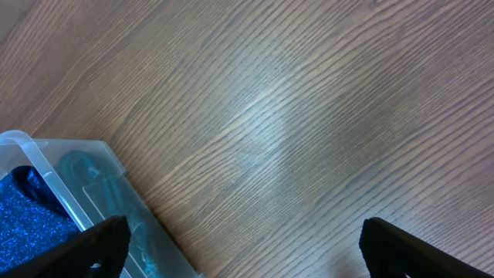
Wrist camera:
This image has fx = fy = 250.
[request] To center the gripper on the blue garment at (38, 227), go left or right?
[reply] left
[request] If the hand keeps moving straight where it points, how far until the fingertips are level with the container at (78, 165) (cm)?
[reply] ~21.6 centimeters
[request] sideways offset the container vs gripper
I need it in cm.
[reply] left by 22.6 centimeters
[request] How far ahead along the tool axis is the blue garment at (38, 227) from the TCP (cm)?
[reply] ~15.6 centimeters
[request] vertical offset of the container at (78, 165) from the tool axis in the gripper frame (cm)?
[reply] down by 10.2 centimeters
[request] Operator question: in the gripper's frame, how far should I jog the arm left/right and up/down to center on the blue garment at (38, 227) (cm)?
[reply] left by 25.2 centimeters / down by 15.3 centimeters
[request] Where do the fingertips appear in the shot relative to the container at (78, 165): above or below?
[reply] below
